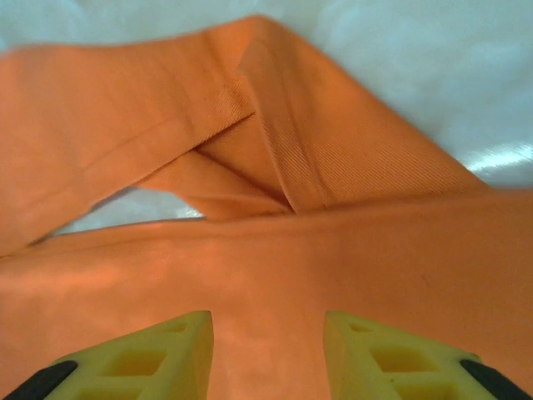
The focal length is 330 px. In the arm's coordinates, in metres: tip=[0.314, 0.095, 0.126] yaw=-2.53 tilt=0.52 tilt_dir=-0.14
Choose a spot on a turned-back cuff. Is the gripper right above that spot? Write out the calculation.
Turned-back cuff: pixel (275, 142)
Where the gripper would land: (337, 247)
Gap right in the image ≈ -0.033 m
Gap up in the image ≈ 0.060 m
Image right, in the arm's axes = (cos(yaw), sin(yaw)) = (cos(-2.53), sin(-2.53)) = (-0.819, -0.574)
Image up, in the arm's axes = (-sin(yaw), cos(yaw)) = (0.574, -0.819)
Move = gap right · image right + gap up · image up = -0.033 · (-0.819, -0.574) + 0.060 · (0.574, -0.819) = (0.061, -0.030) m
Target = tip + move = (0.314, 0.095) + (0.061, -0.030) = (0.375, 0.065) m
Distance to move = √(0.061² + (-0.030)²) = 0.068 m
Lined up (within 0.02 m)? 0.068 ≥ 0.02, so no
